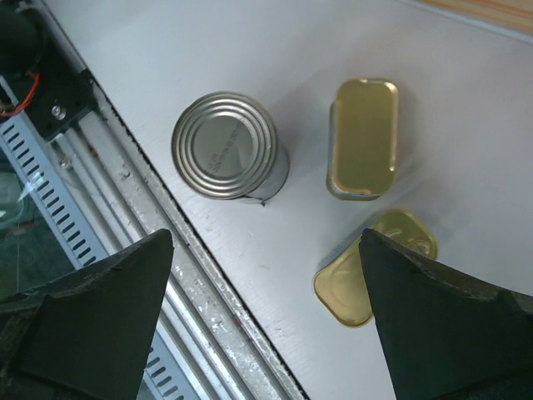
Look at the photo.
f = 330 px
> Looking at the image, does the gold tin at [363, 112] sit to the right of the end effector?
yep
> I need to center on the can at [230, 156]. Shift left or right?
Left, no doubt.
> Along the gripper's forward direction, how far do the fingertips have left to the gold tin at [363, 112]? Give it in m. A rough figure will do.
0.14 m.
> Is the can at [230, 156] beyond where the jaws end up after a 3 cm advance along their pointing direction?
yep
